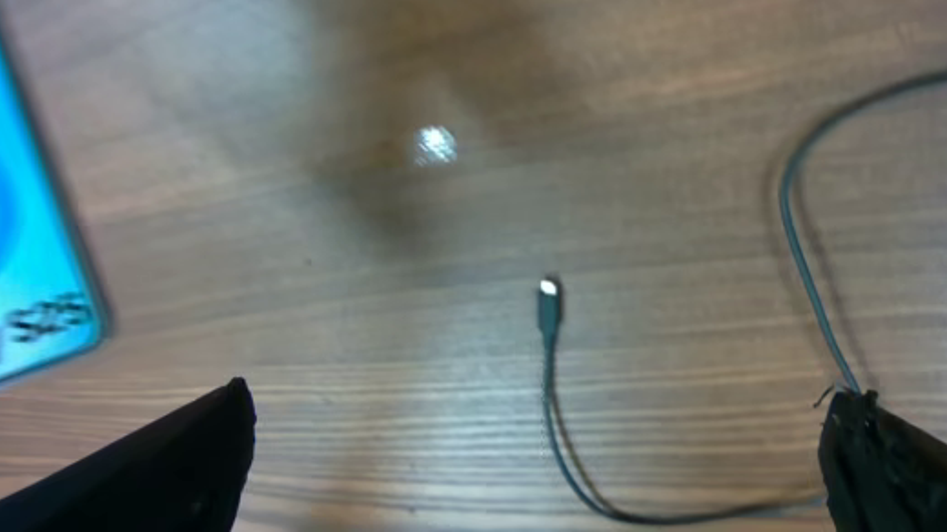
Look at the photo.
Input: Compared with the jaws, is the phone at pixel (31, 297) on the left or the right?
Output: left
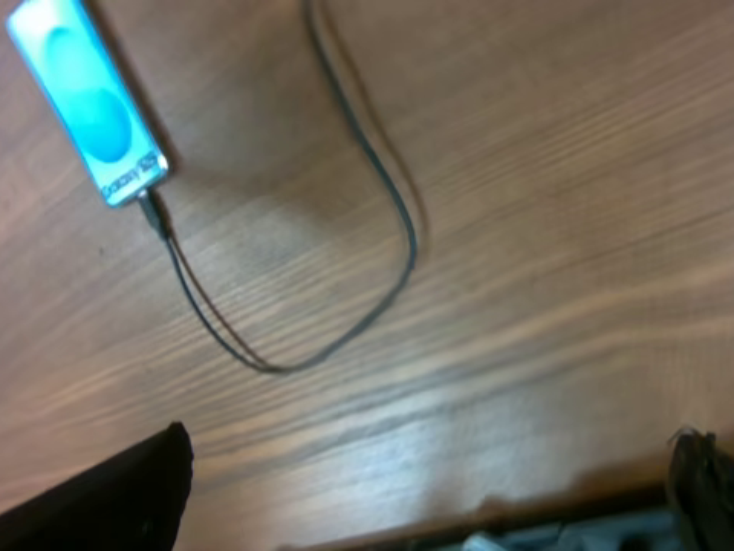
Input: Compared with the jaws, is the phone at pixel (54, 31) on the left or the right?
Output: left
